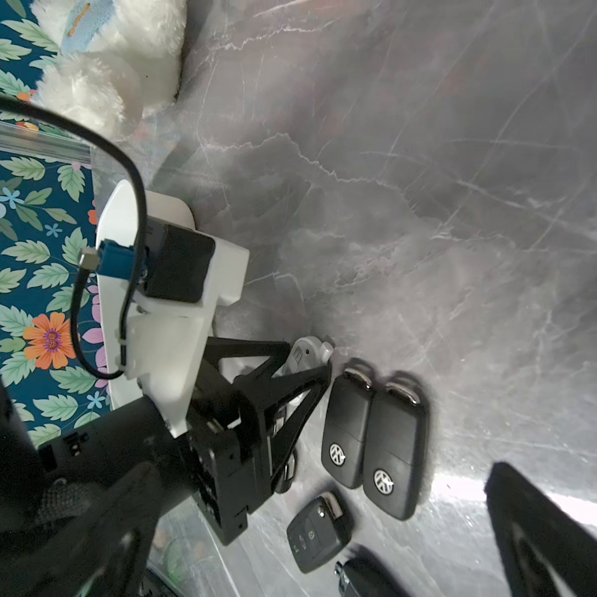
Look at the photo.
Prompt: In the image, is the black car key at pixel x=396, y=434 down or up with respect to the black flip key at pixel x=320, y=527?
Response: Up.

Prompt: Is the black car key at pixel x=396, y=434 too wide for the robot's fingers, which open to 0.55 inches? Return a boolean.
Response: True

